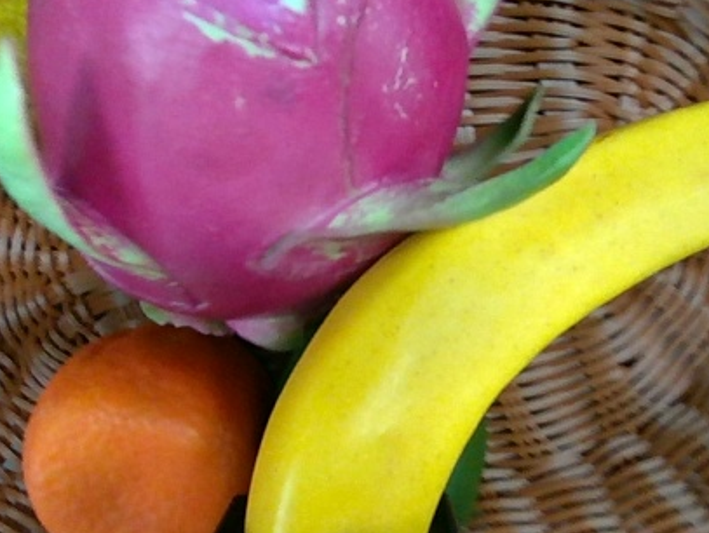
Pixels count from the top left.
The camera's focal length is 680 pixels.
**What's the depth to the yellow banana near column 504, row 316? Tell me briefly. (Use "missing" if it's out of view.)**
Depth: 12.8cm.

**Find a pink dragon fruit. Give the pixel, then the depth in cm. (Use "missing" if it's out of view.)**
column 241, row 74, 10.6cm

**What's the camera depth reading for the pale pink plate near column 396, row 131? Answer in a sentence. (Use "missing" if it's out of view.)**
missing

